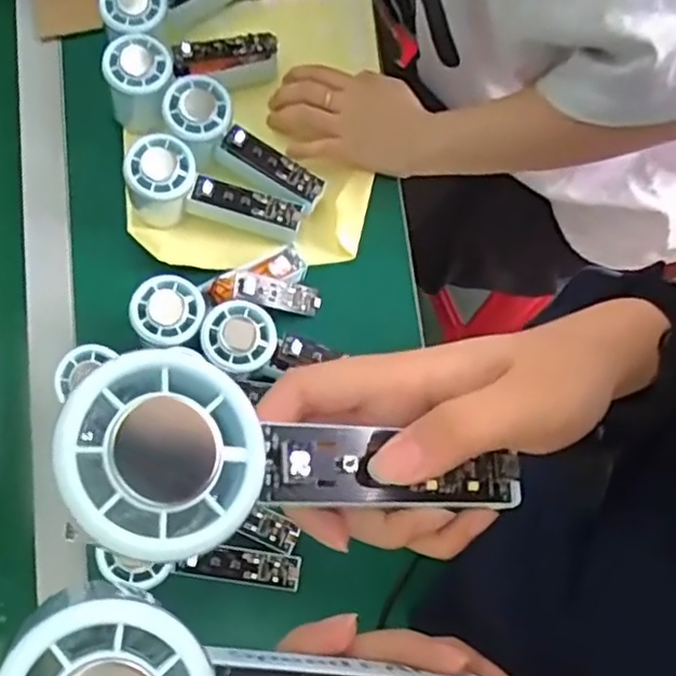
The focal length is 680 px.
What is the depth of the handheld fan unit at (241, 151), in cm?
58.6
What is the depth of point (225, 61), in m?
0.57
